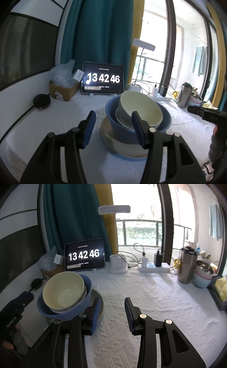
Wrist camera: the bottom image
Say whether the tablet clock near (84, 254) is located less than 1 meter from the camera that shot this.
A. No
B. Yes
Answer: B
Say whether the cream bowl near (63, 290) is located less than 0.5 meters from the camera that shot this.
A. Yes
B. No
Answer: A
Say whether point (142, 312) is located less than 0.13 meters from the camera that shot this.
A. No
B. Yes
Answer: A
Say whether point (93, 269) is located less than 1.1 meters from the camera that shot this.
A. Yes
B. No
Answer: A
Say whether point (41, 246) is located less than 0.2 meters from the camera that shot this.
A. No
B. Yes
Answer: A
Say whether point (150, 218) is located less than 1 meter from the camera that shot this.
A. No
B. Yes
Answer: A
